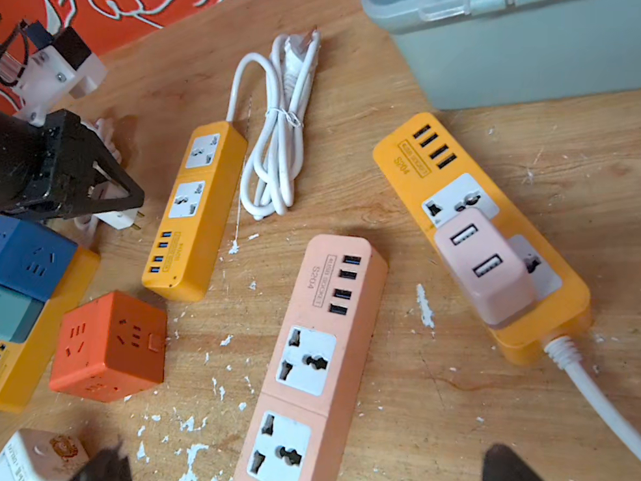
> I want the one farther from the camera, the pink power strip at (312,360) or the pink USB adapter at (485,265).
It would be the pink power strip.
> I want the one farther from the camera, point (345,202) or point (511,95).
It would be point (345,202).
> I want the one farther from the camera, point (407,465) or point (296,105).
It would be point (296,105).
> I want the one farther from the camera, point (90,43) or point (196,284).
It would be point (90,43).
